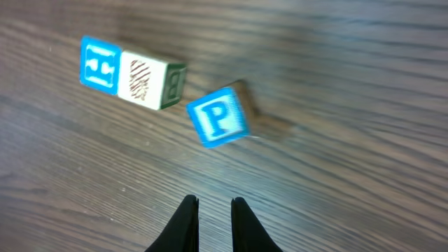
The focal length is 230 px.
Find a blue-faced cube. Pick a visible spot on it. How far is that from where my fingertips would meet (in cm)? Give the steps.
Where the fingertips would meet: pixel (221, 208), depth ≈ 9.5 cm
Blue-faced cube: pixel (134, 74), depth ≈ 13.8 cm
Ahead = object depth − fingertip depth = 13.8 − 9.5 = 4.3 cm
Right of the fingertips ≈ -5.3 cm
Down from the fingertips ≈ -6.6 cm
Total distance = √(ahead² + right² + down²) = √(4.3² + (-5.3)² + (-6.6)²) = 9.5 cm
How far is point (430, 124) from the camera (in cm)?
12.8
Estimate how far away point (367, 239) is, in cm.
15.6
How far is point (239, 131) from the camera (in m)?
0.129
